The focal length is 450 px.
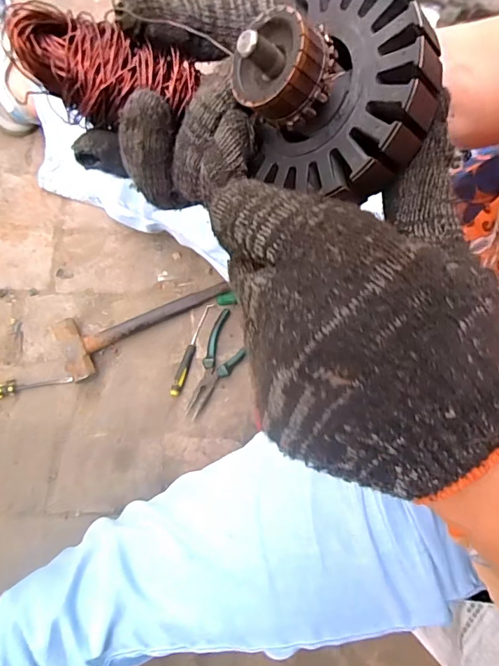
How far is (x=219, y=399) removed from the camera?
73.2 cm

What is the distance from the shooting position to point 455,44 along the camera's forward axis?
0.201 meters

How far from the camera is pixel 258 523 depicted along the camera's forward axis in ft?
1.278

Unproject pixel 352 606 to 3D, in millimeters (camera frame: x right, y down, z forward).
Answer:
(83, 220, 360)

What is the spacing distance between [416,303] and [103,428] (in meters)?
0.659

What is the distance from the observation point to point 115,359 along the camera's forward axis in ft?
2.425

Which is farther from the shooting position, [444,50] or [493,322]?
[444,50]

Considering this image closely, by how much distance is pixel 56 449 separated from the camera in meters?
0.694

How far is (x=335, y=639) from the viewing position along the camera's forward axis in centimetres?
38.1

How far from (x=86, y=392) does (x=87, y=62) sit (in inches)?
24.22

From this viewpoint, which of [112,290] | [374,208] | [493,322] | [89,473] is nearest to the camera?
[493,322]

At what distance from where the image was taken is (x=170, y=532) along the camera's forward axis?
40.7 cm

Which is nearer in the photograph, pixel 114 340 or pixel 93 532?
pixel 93 532

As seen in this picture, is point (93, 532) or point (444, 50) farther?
point (93, 532)

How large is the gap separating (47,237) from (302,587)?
70.1cm

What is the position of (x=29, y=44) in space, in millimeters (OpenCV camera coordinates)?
(-84, -110, 170)

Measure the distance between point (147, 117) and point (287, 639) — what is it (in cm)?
40.8

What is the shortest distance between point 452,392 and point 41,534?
0.694 m

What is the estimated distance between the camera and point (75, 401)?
2.340 feet

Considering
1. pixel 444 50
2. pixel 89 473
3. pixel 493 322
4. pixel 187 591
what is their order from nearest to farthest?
pixel 493 322 < pixel 444 50 < pixel 187 591 < pixel 89 473

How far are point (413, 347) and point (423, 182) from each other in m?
0.062

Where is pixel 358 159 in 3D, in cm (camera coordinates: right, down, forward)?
(3.6, -5.6, 14.5)

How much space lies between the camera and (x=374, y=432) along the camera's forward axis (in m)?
0.138
